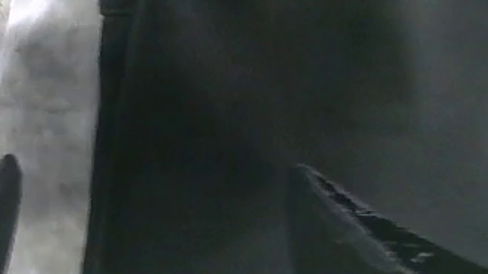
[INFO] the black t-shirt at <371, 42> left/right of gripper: right
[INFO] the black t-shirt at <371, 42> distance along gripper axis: 4.0 centimetres
